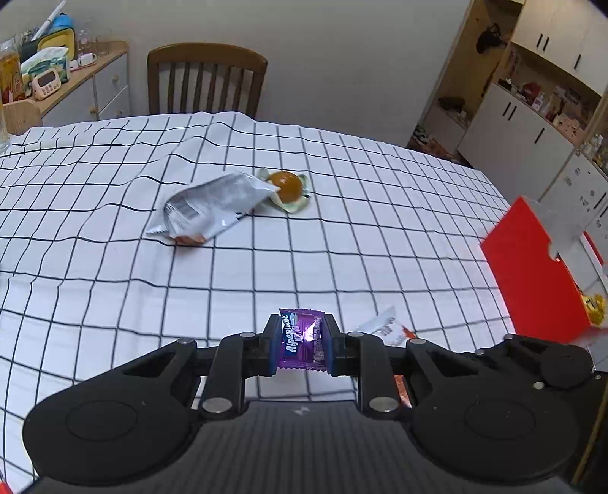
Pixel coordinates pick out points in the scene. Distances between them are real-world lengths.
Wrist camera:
The vector from point (138, 433) to point (68, 248) has a length of 26.8cm.
Point (429, 182) has a depth from the camera of 45.7cm.
Point (138, 433) has a depth from the camera of 4.5cm.
Point (438, 217) lies at roughly 39.4cm from the camera.
Measured point to point, point (199, 273) and point (276, 289) are 7.1cm apart.
Point (68, 300) has a depth from the camera of 18.7cm.
Along the camera's viewing axis, point (68, 248) is 21.7cm out.
Point (199, 273) is at a depth of 24.4cm.
